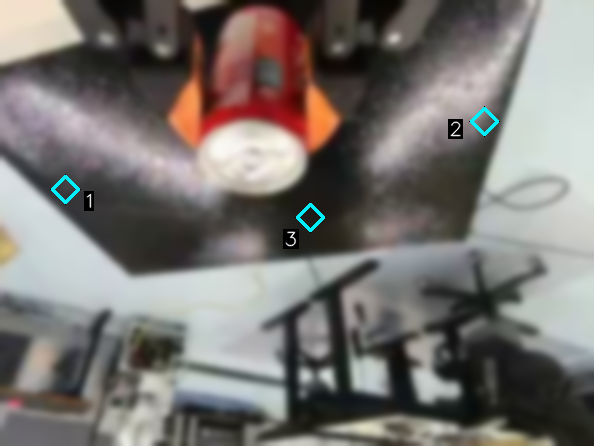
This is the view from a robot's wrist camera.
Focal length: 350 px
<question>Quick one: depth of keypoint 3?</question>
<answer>Approx. 40.6 cm.</answer>
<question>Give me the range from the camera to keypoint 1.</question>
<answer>Approx. 35.2 cm.</answer>
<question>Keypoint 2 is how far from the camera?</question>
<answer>Approx. 30.6 cm.</answer>
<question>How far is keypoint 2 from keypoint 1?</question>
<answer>Approx. 41.4 cm.</answer>
